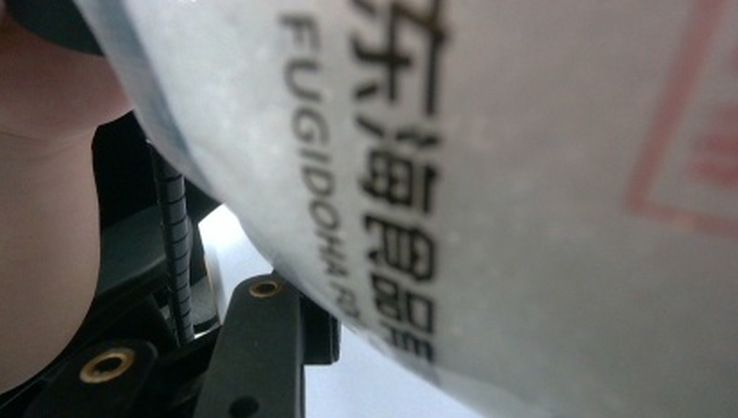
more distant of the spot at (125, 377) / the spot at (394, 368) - the spot at (394, 368)
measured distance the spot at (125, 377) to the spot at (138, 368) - 2 mm
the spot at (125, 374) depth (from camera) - 68 mm
